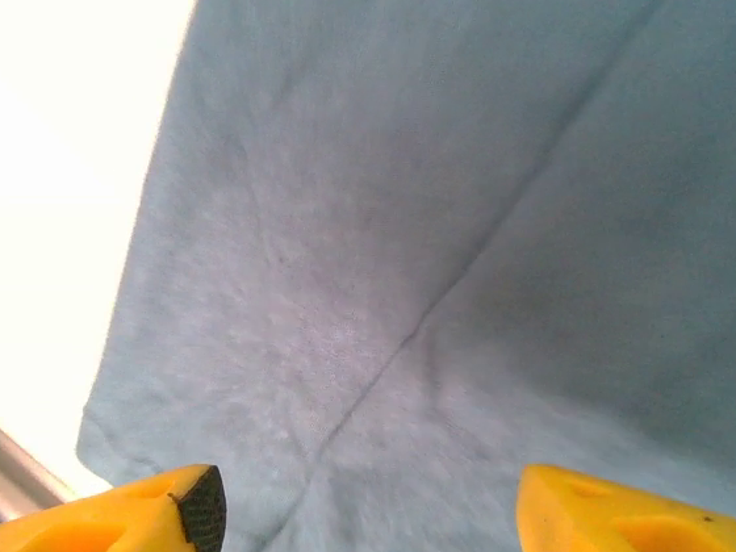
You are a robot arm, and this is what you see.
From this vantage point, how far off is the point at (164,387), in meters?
0.171 m from the camera.
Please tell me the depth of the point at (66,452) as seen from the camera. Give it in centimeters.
The depth is 20.2 cm.
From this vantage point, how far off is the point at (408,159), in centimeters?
Close to 12.2 cm.
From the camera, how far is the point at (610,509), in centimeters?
Maybe 7.1 cm.
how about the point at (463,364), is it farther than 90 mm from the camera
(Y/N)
Y.
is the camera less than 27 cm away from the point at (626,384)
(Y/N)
Y.
